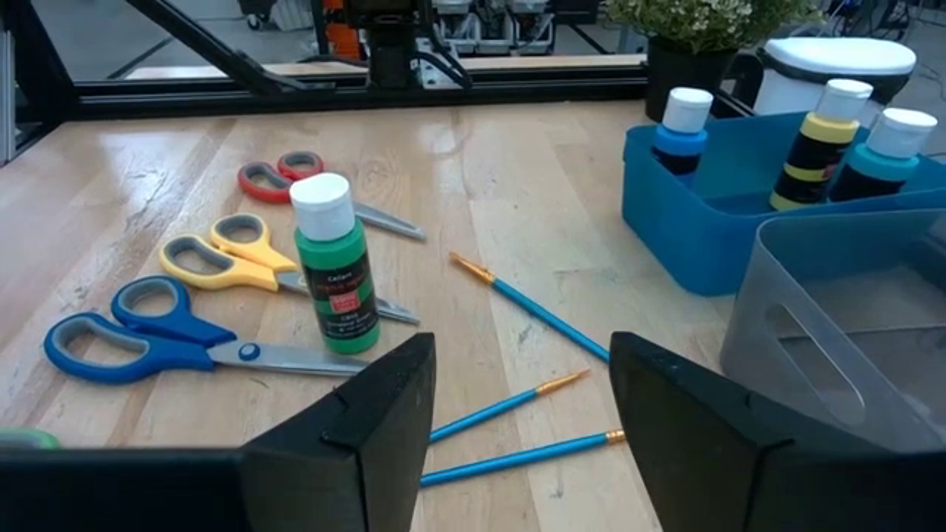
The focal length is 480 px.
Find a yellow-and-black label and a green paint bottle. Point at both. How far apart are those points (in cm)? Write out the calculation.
Yellow-and-black label: at (828, 136), depth ≈ 33.7 cm
Green paint bottle: at (331, 265), depth ≈ 22.8 cm
Difference in the image plane ≈ 33.2 cm
Depth difference = 33.7 - 22.8 = 10.9 cm
Straight-line distance = sqrt(difference in the image plane^2 + depth difference^2) = sqrt(33.2^2 + 10.9^2) = 34.9 cm
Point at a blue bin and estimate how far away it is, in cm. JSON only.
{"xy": [695, 235], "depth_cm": 28.6}
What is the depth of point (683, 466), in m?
0.076
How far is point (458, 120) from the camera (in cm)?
53.1
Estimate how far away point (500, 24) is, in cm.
203.3
